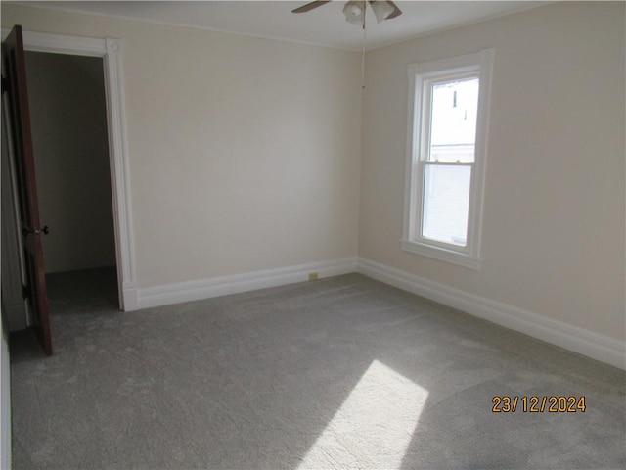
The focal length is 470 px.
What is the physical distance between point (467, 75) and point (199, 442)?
352cm

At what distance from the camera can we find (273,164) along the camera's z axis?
479 cm

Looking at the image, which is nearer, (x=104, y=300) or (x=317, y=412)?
(x=317, y=412)

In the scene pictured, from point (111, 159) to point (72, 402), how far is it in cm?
209

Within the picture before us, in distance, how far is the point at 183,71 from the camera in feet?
13.6

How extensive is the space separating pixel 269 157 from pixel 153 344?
7.06 feet

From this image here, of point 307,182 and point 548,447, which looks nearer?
point 548,447

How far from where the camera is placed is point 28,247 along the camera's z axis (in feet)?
11.4

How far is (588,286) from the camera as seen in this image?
331 cm

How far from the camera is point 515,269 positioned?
12.4 feet

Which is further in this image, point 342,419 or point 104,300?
point 104,300

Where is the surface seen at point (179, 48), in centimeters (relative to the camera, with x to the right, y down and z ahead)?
(-117, -163, 411)

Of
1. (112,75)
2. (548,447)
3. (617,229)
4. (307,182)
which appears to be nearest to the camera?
(548,447)

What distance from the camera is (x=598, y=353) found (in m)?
3.28

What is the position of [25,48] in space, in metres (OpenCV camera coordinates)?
(-2.18, -1.41, 3.55)

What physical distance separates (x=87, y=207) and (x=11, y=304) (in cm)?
200

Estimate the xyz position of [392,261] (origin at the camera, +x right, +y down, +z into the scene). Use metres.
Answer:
(0.86, 0.29, 5.04)

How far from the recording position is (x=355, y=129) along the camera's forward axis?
17.3 ft

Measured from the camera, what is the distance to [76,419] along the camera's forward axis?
8.48 ft

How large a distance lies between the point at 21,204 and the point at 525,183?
390 cm

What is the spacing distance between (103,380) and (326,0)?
2.68 metres

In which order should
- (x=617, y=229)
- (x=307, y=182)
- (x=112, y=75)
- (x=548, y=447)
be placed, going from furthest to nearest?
(x=307, y=182) → (x=112, y=75) → (x=617, y=229) → (x=548, y=447)

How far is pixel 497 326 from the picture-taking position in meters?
3.89
